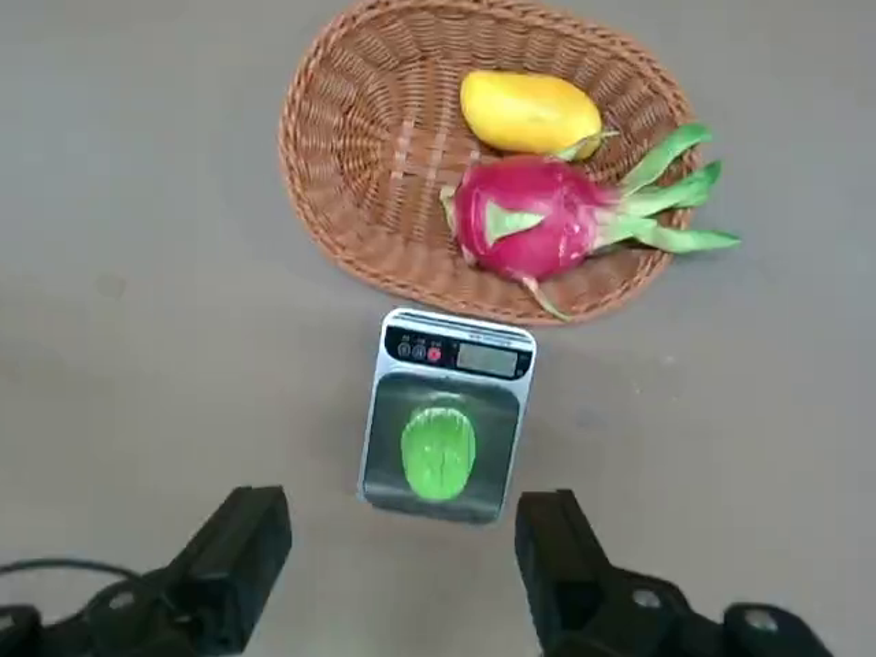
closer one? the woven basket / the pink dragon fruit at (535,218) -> pink dragon fruit
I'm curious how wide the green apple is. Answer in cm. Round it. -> 6
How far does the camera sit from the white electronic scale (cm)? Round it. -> 50
